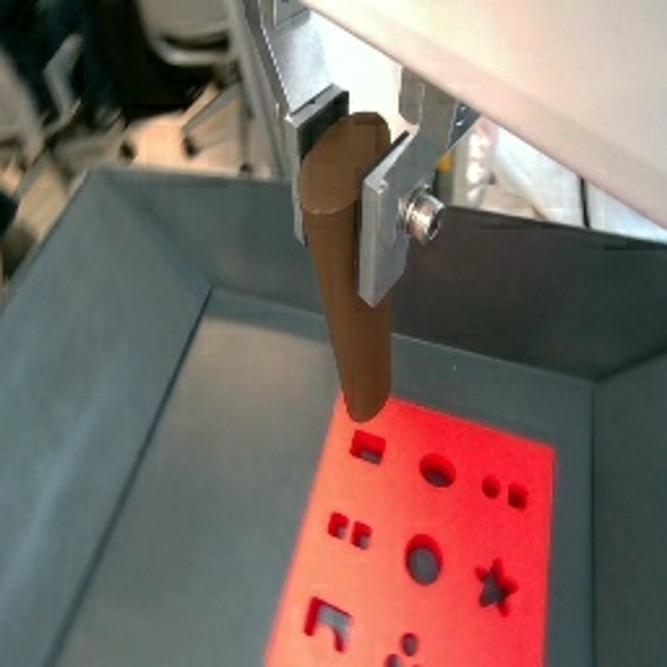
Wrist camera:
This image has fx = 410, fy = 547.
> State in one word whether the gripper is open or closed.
Closed
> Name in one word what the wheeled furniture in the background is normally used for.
Sitting
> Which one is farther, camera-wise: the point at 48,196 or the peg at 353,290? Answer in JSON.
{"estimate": "point at 48,196"}
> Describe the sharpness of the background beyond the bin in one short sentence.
The background beyond the bin is blurry.
